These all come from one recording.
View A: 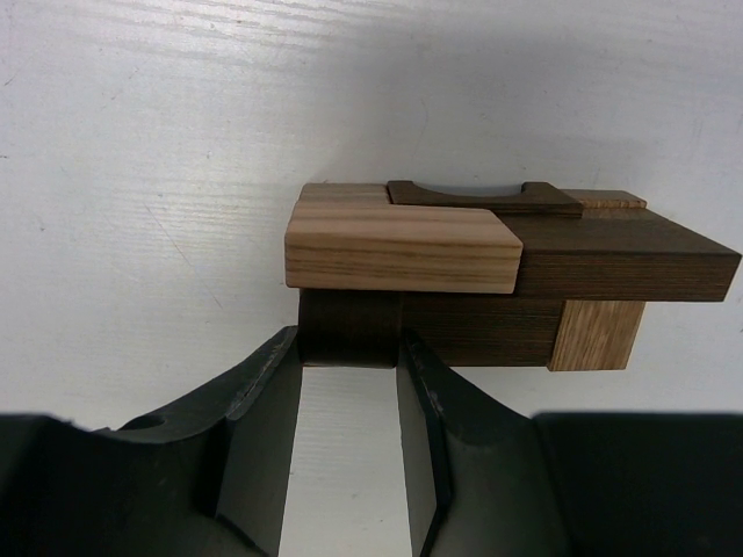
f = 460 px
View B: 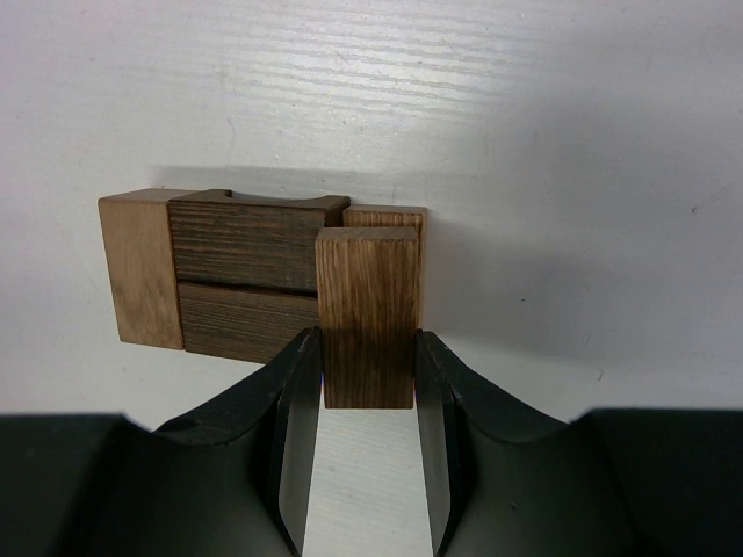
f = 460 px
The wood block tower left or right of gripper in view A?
Right.
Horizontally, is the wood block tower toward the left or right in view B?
Left.
